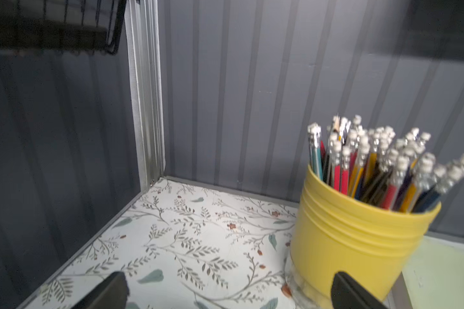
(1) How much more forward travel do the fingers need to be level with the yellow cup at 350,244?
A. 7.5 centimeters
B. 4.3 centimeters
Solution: A. 7.5 centimeters
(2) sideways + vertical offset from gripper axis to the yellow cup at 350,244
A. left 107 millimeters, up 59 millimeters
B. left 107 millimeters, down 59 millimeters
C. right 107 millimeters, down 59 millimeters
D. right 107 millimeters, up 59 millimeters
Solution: C. right 107 millimeters, down 59 millimeters
